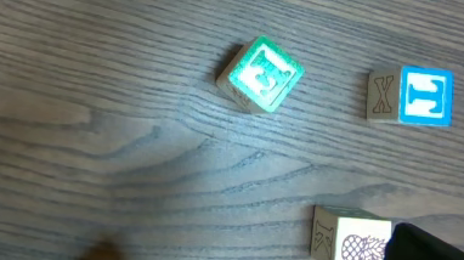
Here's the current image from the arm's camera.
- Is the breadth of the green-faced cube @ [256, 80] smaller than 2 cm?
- No
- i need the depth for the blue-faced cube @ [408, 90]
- Around 20.9 cm.
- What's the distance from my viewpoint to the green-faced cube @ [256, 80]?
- Estimated at 20.2 cm.
